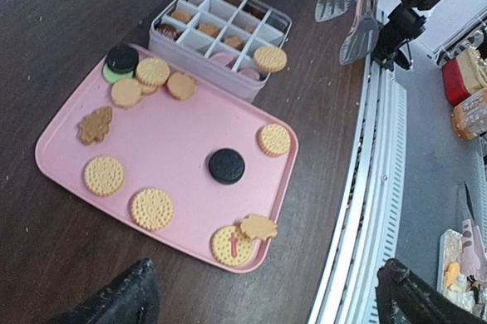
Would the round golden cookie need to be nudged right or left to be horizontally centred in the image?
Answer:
Right.
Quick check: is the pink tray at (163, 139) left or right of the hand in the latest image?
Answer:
Left.
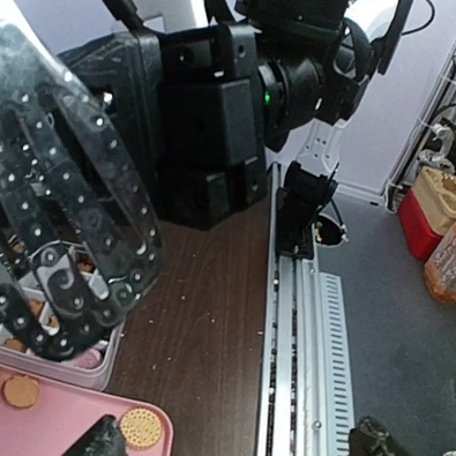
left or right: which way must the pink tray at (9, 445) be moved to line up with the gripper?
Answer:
Right.
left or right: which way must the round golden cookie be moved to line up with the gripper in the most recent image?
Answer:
Right.
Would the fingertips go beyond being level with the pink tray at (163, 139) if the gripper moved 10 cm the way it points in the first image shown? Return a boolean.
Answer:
False
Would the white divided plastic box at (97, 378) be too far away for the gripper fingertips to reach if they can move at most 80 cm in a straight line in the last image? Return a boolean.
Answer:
False
